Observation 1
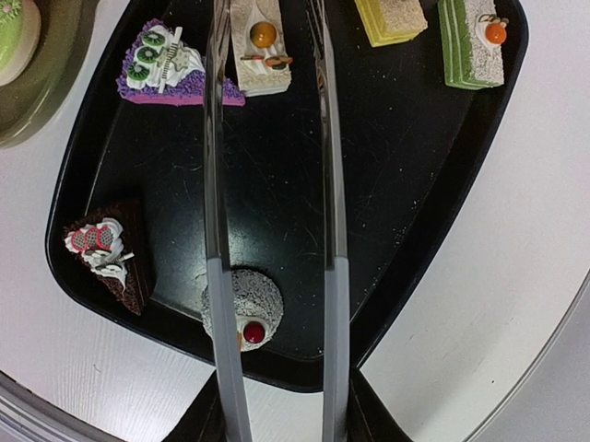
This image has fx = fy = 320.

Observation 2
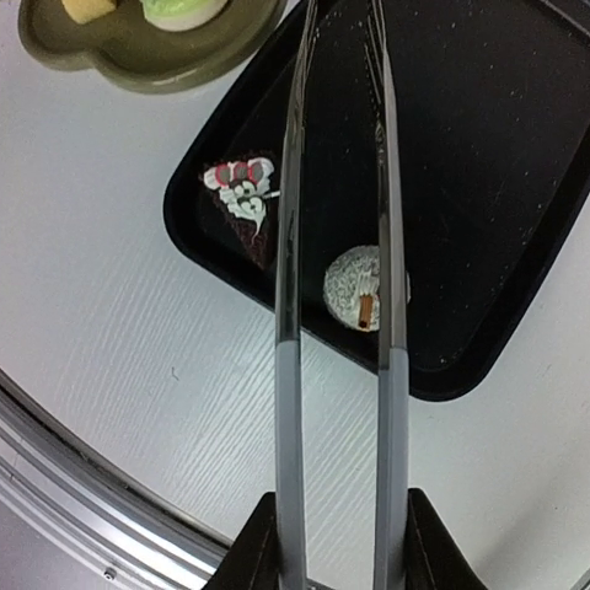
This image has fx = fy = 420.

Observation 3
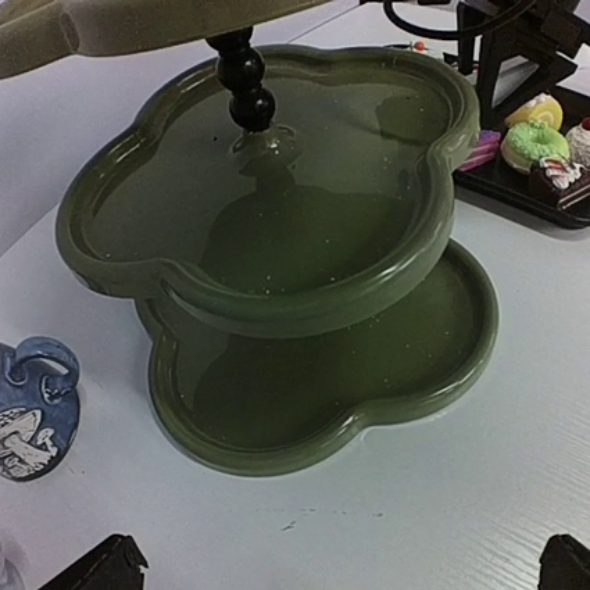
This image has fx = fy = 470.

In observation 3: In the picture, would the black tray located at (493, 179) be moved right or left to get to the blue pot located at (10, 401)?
left
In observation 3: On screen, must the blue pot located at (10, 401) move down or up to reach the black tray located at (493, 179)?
up
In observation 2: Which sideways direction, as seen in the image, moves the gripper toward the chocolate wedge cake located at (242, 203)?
left
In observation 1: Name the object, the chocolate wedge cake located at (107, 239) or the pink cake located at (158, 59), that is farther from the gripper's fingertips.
pink cake
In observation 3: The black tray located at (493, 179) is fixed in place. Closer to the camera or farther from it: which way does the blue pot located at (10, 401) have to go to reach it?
farther
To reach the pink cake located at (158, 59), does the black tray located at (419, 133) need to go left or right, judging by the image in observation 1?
left
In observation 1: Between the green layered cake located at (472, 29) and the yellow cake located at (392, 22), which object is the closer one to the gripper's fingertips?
yellow cake
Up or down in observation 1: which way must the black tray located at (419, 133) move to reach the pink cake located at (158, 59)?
up
